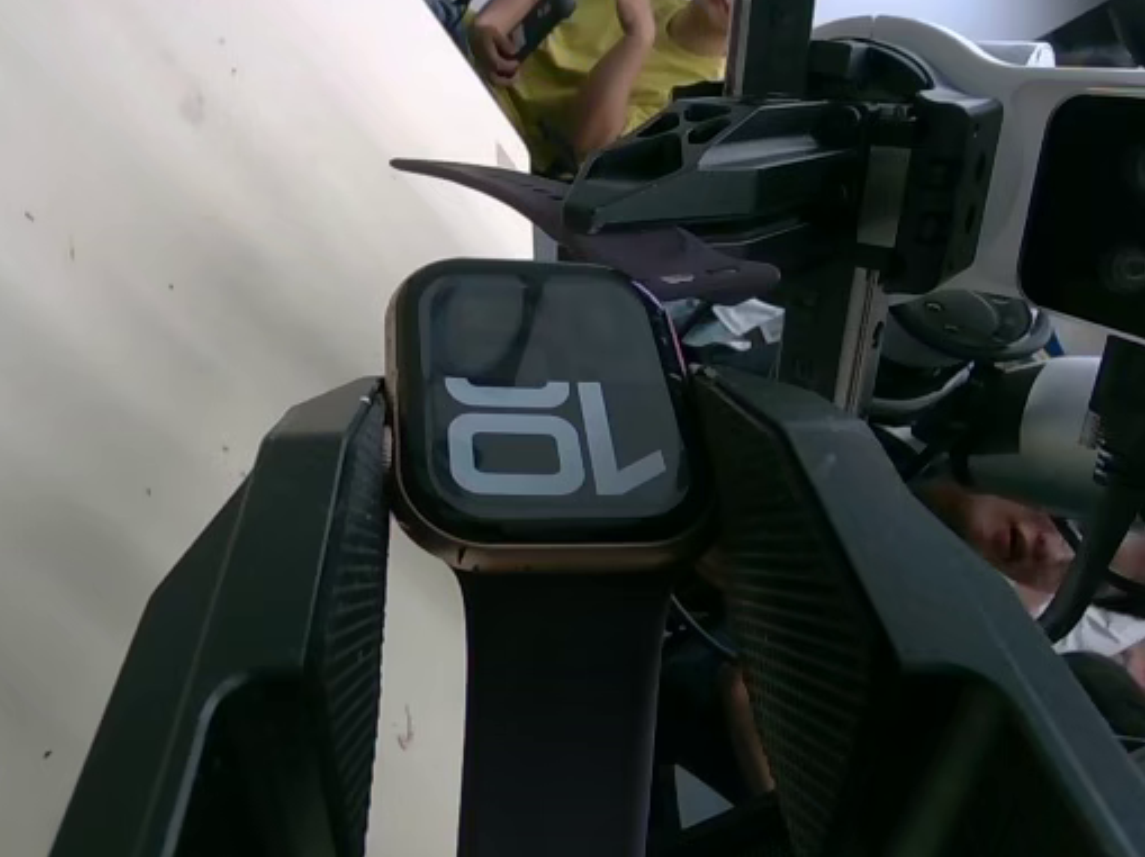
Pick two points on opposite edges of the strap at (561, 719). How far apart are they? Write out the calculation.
Physical size ~ 2.0 cm
Endpoints: (467, 719), (656, 720)
Apparent size = sqrt((656 - 467)**2 + (720 - 719)**2) = 189 px
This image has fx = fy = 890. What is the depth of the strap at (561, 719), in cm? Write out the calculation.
Distance = focal length * physical size / apparent size = 890 * 2.0 / 189 = 9.4 cm
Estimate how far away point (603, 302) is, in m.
0.111
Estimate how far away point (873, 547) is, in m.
0.063
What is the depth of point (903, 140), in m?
0.159
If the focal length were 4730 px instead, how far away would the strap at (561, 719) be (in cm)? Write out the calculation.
Distance = focal length * physical size / apparent size = 4730 * 2.0 / 189 = 50.1 cm
